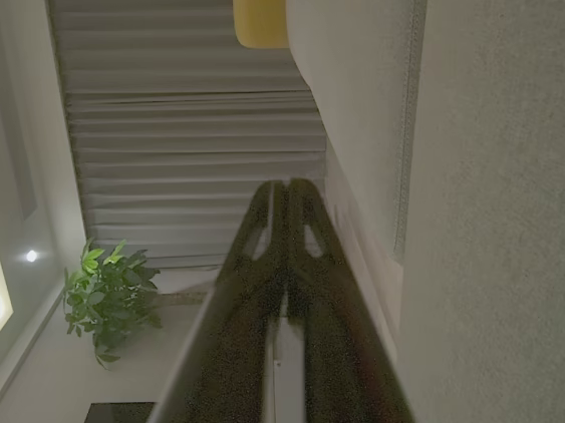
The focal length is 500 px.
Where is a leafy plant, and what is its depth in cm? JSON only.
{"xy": [111, 297], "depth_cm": 338.3}
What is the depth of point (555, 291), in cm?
19.9
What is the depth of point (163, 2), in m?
3.557
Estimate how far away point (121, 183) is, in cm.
405.4
